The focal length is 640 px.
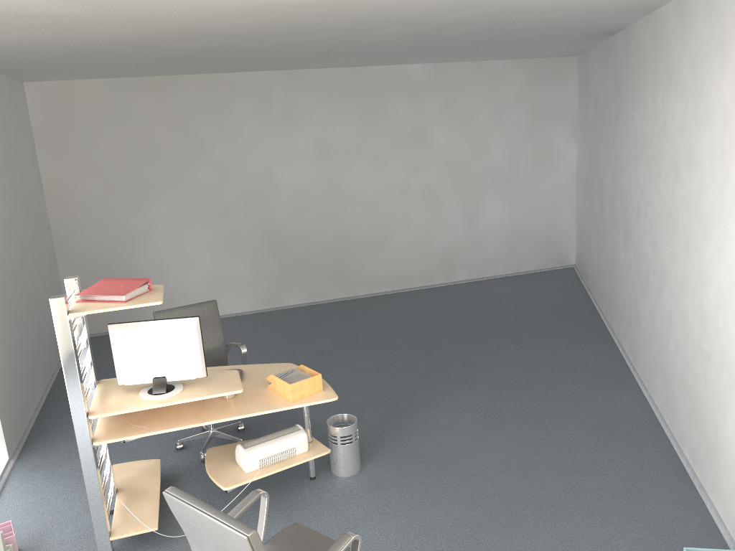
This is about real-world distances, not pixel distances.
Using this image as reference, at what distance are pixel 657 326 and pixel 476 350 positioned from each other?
77.2 inches

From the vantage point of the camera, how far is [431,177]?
8.59 metres

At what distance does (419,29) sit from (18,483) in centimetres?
445

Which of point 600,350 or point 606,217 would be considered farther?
point 606,217

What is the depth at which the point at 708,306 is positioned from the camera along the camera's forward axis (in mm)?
3747

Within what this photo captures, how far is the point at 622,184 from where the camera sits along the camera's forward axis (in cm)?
605

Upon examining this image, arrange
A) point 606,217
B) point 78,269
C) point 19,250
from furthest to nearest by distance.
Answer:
point 78,269
point 606,217
point 19,250

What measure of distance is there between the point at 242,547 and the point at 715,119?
328cm

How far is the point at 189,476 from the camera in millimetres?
4477

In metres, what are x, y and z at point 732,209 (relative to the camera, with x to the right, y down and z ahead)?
(1.91, -0.35, 3.34)

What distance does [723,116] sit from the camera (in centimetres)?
344

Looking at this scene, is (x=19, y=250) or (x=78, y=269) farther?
(x=78, y=269)

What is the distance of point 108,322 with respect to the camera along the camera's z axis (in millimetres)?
7788

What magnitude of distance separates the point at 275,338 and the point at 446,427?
2869mm

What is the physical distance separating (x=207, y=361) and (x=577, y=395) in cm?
303

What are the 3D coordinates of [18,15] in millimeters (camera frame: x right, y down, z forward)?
(-1804, -1344, 3288)

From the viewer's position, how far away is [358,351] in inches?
262

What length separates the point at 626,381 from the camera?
5506 millimetres

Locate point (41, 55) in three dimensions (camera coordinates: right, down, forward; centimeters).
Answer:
(-251, -170, 491)

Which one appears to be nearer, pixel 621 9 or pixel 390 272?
pixel 621 9

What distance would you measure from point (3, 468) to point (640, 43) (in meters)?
5.95

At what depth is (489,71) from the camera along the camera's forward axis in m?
8.50

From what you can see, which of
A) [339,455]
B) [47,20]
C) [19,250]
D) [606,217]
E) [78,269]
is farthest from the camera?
[78,269]
